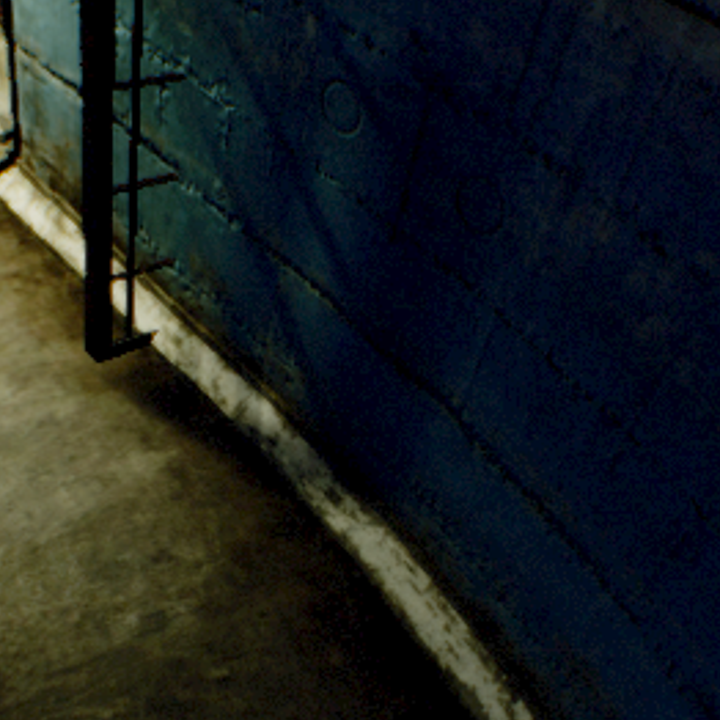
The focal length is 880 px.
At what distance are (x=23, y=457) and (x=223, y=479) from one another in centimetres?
60

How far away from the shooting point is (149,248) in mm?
3053

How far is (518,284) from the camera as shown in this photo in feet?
6.23

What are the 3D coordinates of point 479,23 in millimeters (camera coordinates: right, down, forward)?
(228, -635, 1836)

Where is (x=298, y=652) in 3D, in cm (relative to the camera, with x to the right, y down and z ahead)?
(-16, 78, 222)

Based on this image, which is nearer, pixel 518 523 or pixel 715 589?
pixel 715 589

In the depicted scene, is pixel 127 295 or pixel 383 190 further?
pixel 127 295

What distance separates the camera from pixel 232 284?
2.76 meters

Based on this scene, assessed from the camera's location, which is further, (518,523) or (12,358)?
(12,358)

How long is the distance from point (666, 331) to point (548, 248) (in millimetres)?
313

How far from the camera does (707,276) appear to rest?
1.53 meters

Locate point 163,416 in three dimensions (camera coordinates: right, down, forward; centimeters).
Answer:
(-64, 20, 282)

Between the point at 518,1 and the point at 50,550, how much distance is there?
1.72 meters

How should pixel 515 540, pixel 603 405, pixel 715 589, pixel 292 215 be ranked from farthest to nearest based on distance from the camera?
pixel 292 215 > pixel 515 540 > pixel 603 405 > pixel 715 589

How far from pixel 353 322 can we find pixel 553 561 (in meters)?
0.83

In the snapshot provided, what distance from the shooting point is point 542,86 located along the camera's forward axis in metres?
1.76

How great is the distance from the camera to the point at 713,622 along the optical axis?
157 cm

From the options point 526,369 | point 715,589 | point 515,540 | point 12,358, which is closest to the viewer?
point 715,589

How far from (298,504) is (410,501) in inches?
16.6

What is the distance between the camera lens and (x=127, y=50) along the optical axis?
2.79 meters

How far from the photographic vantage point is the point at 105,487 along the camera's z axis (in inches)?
99.7

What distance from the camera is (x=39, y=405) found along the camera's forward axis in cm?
275

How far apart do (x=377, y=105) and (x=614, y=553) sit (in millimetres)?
1124
